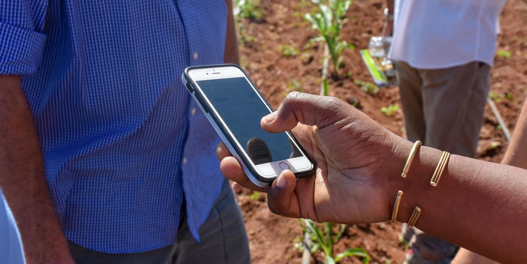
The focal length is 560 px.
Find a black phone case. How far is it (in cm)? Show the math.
Location: (224, 130)
Edges: (188, 67), (297, 179)
Size in the image = √((297 − 188)² + (179 − 67)²) = 156 px
Real size ≈ 13.0 cm
Depth = focal length × real size / size in the image = 560 × 13.0 / 156 = 46.7 cm
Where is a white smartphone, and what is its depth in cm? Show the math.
Location: (244, 122)
Edges: (196, 66), (297, 178)
Size in the image = √((297 − 196)² + (178 − 66)²) = 151 px
Real size ≈ 12.9 cm
Depth = focal length × real size / size in the image = 560 × 12.9 / 151 = 47.8 cm
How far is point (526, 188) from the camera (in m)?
0.431
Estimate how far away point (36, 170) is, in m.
0.453
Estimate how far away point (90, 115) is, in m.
0.481
